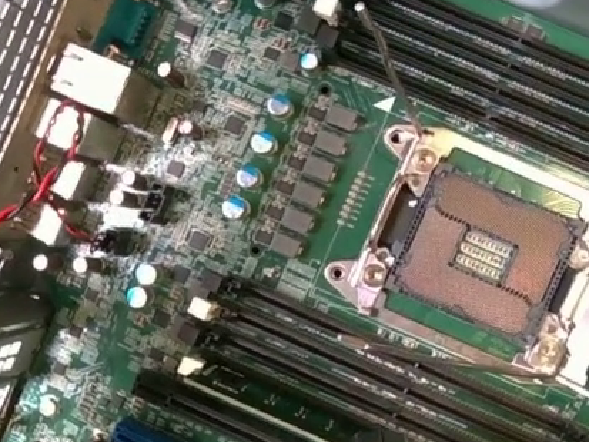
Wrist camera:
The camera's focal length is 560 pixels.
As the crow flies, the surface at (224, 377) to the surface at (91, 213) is 0.084 m.
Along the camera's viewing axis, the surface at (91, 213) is 0.226 m out.
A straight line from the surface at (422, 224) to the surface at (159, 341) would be 0.111 m long.
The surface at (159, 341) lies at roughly 0.221 m from the camera.
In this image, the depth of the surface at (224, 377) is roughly 0.199 m.
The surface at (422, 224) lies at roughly 0.207 m from the camera.
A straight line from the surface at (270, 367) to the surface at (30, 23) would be 0.140 m long.
